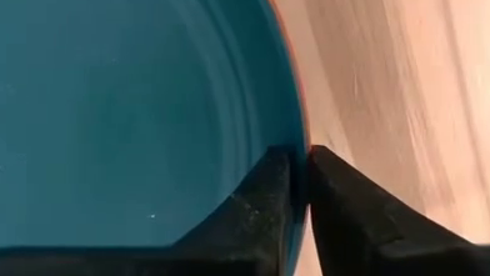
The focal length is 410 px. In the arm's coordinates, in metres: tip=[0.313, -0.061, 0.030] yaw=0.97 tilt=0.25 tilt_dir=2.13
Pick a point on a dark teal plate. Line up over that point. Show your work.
Dark teal plate: pixel (54, 51)
Where the gripper would land: (295, 148)
Gap right in the image: about -0.075 m
Gap up in the image: about 0.028 m
Image right, in the arm's axes = (cos(yaw), sin(yaw)) = (cos(0.97), sin(0.97)) = (0.565, 0.825)
Image up, in the arm's axes = (-sin(yaw), cos(yaw)) = (-0.825, 0.565)
Move = gap right * image right + gap up * image up = -0.075 * (0.565, 0.825) + 0.028 * (-0.825, 0.565) = (-0.065, -0.046) m
Goal = tip + move = (0.313, -0.061) + (-0.065, -0.046) = (0.248, -0.107) m
Distance to move = sqrt((-0.065)^2 + (-0.046)^2) = 0.080 m
Already lined up (within 0.02 m)? 0.080 >= 0.02, so no
